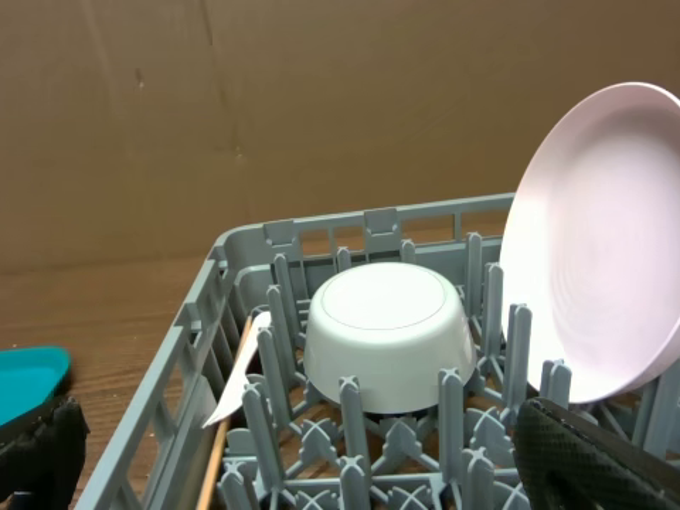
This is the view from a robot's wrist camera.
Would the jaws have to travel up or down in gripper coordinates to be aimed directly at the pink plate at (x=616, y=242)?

down

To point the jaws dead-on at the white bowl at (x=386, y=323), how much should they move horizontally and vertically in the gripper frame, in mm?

right: 51, down: 81

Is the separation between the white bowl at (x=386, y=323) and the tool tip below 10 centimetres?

Nope

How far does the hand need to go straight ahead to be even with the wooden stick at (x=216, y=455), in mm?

140

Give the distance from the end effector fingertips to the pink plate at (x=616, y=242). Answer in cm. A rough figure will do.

25

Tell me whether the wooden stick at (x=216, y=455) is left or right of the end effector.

left

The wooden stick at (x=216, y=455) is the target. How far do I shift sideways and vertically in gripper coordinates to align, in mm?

left: 54, down: 167

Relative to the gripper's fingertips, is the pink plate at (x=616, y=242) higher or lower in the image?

Higher

